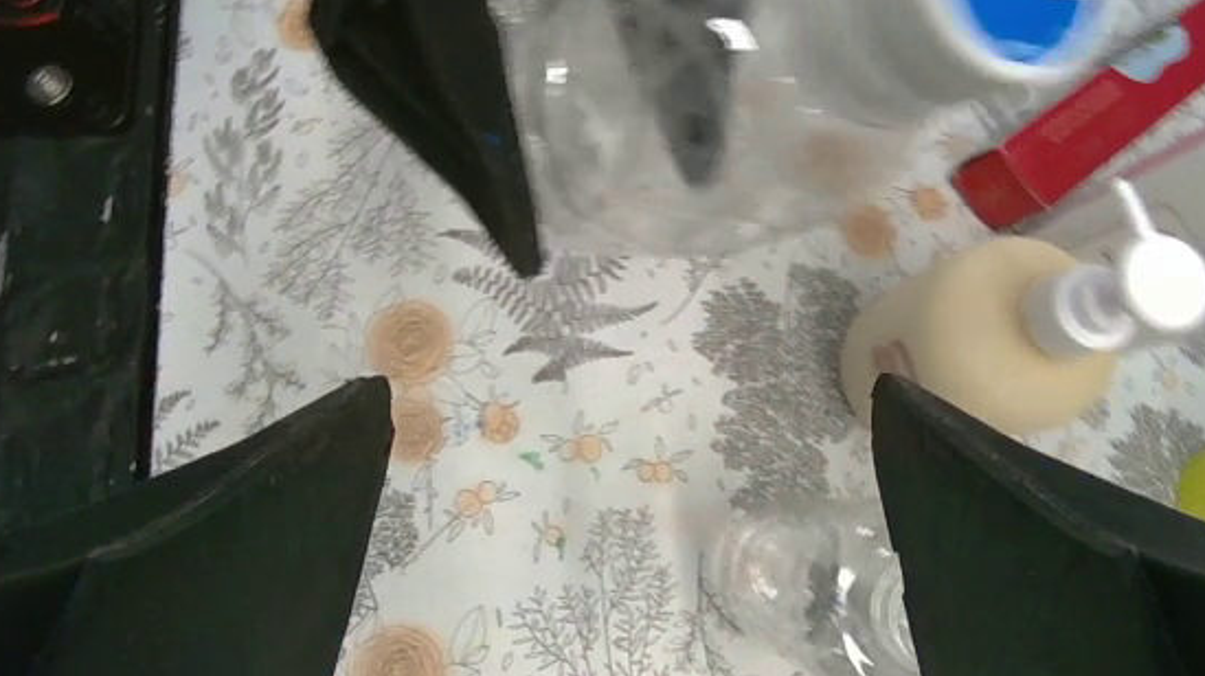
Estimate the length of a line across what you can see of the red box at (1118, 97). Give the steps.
Physical span ≈ 3.7 cm
Opposite edges: (1101, 72), (1144, 133)
Span in the image = sqrt((1144 - 1101)^2 + (133 - 72)^2) = 75 px
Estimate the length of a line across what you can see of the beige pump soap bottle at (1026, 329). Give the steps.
Physical span ≈ 7.2 cm
Opposite edges: (984, 245), (1071, 419)
Span in the image = sqrt((1071 - 984)^2 + (419 - 245)^2) = 195 px
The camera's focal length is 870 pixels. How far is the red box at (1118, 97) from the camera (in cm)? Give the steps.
Distance = focal length * physical span / span in the image = 870 * 3.7 / 75 = 42.9 cm
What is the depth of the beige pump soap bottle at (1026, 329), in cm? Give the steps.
Distance = focal length * physical span / span in the image = 870 * 7.2 / 195 = 32.1 cm
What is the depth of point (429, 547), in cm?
38.8
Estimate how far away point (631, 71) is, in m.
0.15
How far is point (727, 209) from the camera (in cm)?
15.4
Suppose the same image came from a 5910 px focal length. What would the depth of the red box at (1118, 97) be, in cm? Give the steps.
Distance = focal length * physical span / span in the image = 5910 * 3.7 / 75 = 291.6 cm
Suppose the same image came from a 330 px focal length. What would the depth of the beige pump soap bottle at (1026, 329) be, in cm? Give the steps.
Distance = focal length * physical span / span in the image = 330 * 7.2 / 195 = 12.2 cm
